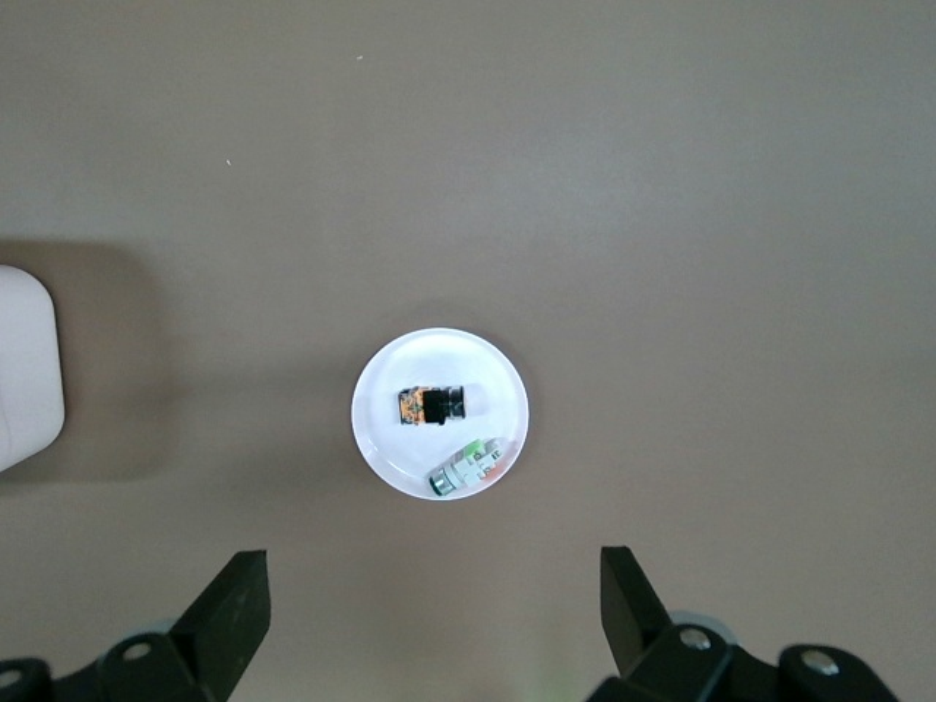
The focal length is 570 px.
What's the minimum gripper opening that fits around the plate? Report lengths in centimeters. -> 18.3 cm
